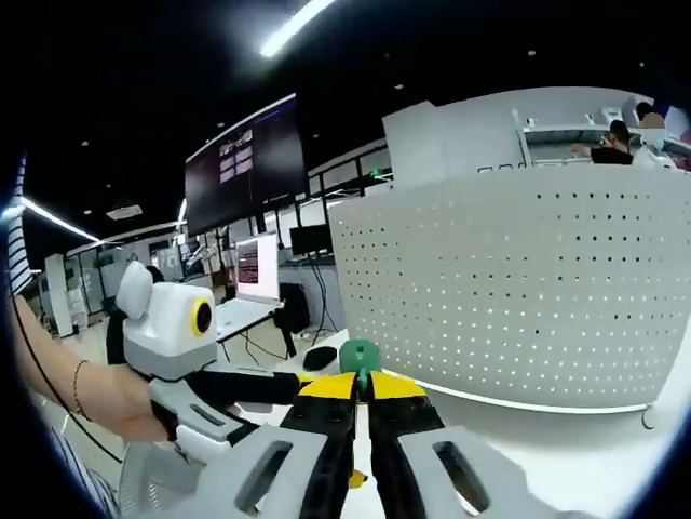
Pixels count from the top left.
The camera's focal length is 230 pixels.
Please compute the straight-line distance between the point at <312, 243> and the pegboard near <518, 281>. Answer in a sentence.
Taking depth into account, the point at <312, 243> and the pegboard near <518, 281> are 274.5cm apart.
The point at <388, 117> is how far from the camera? Answer in a sentence.
From where the picture was taken, the point at <388, 117> is about 273.5cm away.
The point at <312, 243> — depth? Tell me briefly.
The scene depth at the point at <312, 243> is 286.0cm.
In this picture, how far from the camera is the point at <374, 329>? Answer in a sentence.
The distance from the camera to the point at <374, 329> comes out to 45.9cm.
Tell me the distance from the camera to the pegboard near <518, 281>. Answer in a sentence.
Seen from the camera, the pegboard near <518, 281> lies at a depth of 24.9cm.
Is the point at <233, 144> less than 30cm from the camera?
no
dist the point at <262, 202> to the point at <233, 144>? Answer in a sentence.
In the real scene, the point at <262, 202> and the point at <233, 144> are separated by 26.8cm, point to point.
If you measured straight from the point at <388, 117> to the point at <340, 267> with a ruler, what would you get? Answer in a sentence.
From the point at <388, 117> to the point at <340, 267> it is 311.0cm.
